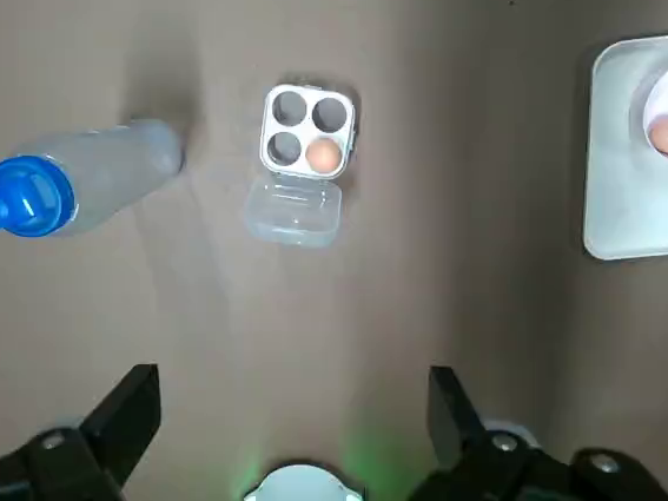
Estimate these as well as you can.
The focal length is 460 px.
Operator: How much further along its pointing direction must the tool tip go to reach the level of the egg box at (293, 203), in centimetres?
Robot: Around 37.8 cm.
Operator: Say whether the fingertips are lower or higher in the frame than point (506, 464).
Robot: Higher.
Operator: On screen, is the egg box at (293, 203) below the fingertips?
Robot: No.
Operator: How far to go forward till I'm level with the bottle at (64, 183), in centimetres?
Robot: Around 20.6 cm.
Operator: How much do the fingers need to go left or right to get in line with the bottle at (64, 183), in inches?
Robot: Left: 7.8 in.
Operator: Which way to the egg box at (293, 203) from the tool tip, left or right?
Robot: Left.
